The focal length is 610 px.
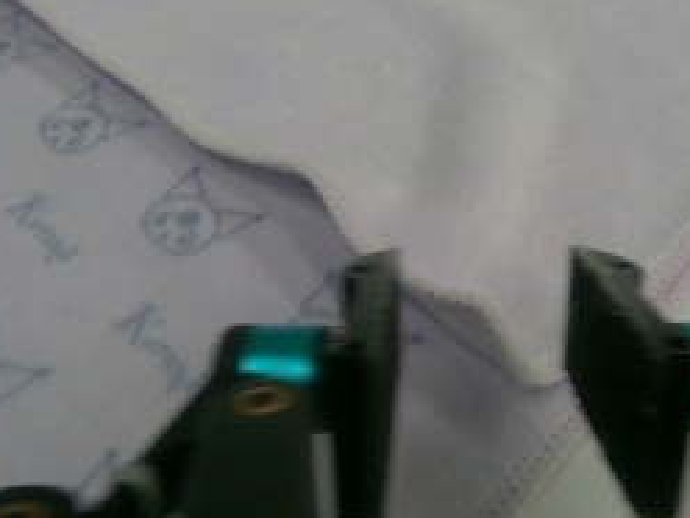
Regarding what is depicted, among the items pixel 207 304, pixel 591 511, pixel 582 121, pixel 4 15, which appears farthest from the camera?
pixel 4 15

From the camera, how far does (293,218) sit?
15.8 cm

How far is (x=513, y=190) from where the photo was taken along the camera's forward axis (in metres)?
0.147

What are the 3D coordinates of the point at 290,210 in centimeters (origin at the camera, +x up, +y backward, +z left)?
(1.2, -15.9, 1.3)

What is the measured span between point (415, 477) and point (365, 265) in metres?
0.049

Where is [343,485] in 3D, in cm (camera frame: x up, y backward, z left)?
(-2.9, -7.6, 0.0)

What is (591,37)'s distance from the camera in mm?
187

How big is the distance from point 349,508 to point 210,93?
0.142m

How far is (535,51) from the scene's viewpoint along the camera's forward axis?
0.182m

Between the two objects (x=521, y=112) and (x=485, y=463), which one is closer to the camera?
(x=485, y=463)

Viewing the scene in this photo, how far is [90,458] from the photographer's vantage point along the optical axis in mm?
128

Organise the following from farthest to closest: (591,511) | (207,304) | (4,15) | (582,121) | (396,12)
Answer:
(4,15)
(396,12)
(582,121)
(207,304)
(591,511)

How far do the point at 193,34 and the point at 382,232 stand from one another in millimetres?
108

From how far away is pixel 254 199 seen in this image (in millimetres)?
164

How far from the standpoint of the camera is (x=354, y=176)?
6.13 inches

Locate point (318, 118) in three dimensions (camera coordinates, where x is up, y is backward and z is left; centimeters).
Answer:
(4.0, -17.4, 0.7)

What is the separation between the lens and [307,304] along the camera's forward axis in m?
0.138

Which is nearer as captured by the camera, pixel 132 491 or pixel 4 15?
pixel 132 491

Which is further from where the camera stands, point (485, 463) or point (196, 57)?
point (196, 57)

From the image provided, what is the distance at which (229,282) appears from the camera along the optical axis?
0.490 ft

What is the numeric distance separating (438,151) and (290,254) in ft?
0.156

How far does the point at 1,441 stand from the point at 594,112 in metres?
0.167

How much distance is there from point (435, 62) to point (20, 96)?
0.412 feet
